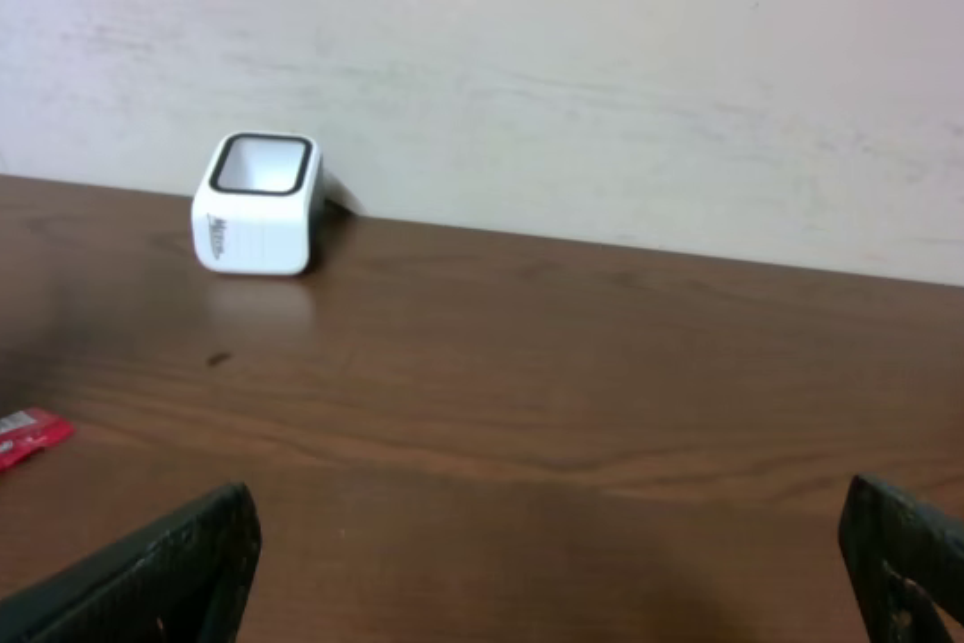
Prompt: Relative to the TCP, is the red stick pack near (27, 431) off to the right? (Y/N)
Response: N

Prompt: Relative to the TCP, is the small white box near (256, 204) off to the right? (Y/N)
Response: N

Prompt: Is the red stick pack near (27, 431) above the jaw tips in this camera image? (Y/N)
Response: Y

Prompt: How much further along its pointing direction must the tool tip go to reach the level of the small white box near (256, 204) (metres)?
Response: approx. 0.375 metres

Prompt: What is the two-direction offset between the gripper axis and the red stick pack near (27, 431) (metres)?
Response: left by 0.275 metres, down by 0.111 metres

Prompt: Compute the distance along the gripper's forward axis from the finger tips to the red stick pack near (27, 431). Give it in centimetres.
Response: approx. 18.0 centimetres

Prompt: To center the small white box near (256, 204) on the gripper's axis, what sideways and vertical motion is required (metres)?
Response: left by 0.225 metres, down by 0.035 metres

